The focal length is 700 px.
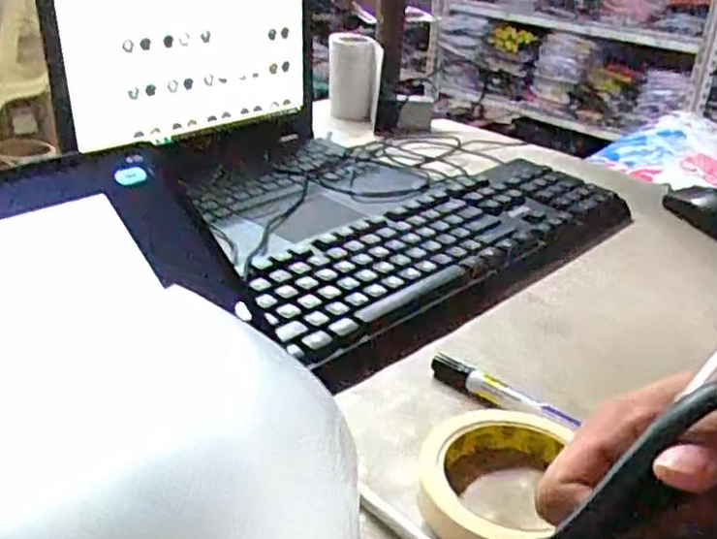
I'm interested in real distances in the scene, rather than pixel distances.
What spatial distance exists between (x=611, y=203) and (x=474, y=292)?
8.85 inches

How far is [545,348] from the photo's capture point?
19.87 inches

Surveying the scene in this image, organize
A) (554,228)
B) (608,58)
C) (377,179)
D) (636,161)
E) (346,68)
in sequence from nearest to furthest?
(554,228), (377,179), (346,68), (636,161), (608,58)

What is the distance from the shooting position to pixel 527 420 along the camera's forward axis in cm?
39.6

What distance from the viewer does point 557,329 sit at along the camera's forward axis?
20.55 inches

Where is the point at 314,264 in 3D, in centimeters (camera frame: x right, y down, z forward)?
(-3.4, -0.4, 54.0)

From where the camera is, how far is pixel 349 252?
21.95 inches

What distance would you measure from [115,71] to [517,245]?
40.2 centimetres

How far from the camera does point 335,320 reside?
473 millimetres

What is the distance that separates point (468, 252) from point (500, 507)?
256 mm

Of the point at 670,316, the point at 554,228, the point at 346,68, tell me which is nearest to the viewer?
the point at 670,316

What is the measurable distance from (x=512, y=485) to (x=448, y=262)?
222mm

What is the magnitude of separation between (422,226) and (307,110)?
11.82 inches

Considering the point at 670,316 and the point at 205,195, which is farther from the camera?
the point at 205,195

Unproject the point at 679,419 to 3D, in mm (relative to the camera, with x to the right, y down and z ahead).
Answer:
(101, 47, 219)

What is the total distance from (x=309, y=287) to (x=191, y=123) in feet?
1.007

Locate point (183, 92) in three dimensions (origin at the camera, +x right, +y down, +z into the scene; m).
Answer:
(-0.178, -0.180, 0.709)

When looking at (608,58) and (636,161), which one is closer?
(636,161)

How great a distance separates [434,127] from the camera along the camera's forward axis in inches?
37.46

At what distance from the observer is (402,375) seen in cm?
46.6

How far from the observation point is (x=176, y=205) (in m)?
0.406

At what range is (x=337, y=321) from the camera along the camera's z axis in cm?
47.2

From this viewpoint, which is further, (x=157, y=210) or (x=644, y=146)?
(x=644, y=146)
